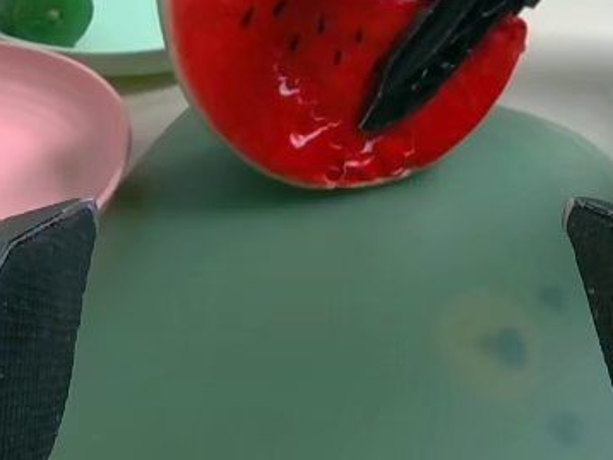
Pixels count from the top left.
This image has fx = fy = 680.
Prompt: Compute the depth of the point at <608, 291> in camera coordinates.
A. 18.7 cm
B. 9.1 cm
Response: B. 9.1 cm

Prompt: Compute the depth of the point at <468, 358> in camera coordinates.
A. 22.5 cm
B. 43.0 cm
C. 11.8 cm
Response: A. 22.5 cm

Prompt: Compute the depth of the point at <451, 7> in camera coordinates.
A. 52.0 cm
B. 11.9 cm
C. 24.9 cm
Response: C. 24.9 cm

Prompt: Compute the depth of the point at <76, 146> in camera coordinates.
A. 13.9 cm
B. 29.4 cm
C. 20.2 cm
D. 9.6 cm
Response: B. 29.4 cm

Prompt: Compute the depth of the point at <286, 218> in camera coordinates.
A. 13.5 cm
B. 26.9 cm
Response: B. 26.9 cm

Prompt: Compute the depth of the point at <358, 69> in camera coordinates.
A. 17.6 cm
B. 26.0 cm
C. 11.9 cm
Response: B. 26.0 cm

